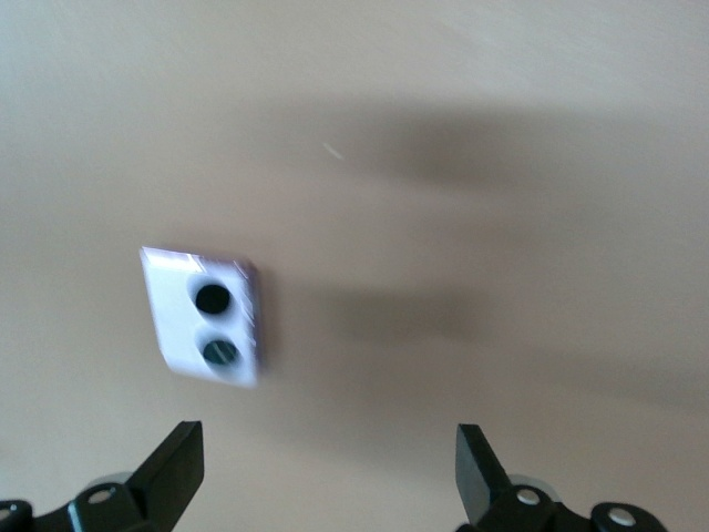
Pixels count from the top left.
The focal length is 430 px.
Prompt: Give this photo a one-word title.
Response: Gripper

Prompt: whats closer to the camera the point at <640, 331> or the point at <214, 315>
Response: point at <640, 331>

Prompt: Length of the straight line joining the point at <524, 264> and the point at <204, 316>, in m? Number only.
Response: 0.200

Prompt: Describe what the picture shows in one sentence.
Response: A pale lilac-white rectangular object with two dark round spots sits on a plain beige surface, with two black gripper fingers at the bottom of the view.

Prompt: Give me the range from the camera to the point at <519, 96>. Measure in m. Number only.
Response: 0.190

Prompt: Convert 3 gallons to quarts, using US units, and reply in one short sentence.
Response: 3 US gallons is 12 quarts.

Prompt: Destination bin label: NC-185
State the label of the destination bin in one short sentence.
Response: The destination bin label is NC-185.

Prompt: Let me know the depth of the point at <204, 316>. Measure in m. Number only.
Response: 0.283

